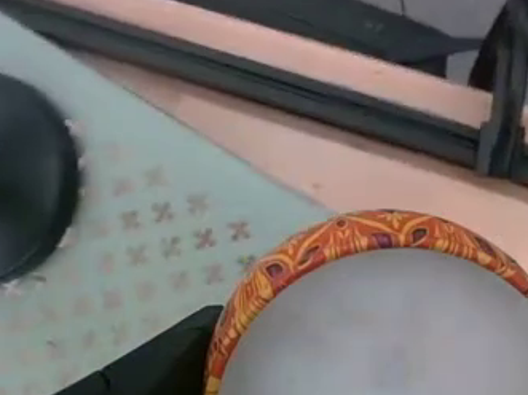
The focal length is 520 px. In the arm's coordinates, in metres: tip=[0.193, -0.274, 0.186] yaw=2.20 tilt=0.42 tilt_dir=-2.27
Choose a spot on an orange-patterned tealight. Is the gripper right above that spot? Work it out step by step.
Orange-patterned tealight: pixel (393, 384)
Going straight down, the gripper lands at: (377, 329)
Offset right in the image ≈ 0.003 m
Offset up in the image ≈ -0.006 m
Image right, in the arm's axes = (cos(yaw), sin(yaw)) = (cos(2.20), sin(2.20)) = (-0.589, 0.808)
Image up, in the arm's axes = (-sin(yaw), cos(yaw)) = (-0.808, -0.589)
Move = offset right × image right + offset up × image up = 0.003 × (-0.589, 0.808) + (-0.006) × (-0.808, -0.589) = (0.003, 0.006) m
New position = tip + move = (0.193, -0.274) + (0.003, 0.006) = (0.196, -0.268) m
Length of the move = √(0.003² + 0.006²) = 0.007 m
Lined up (within 0.02 m)? 0.007 < 0.02, so yes
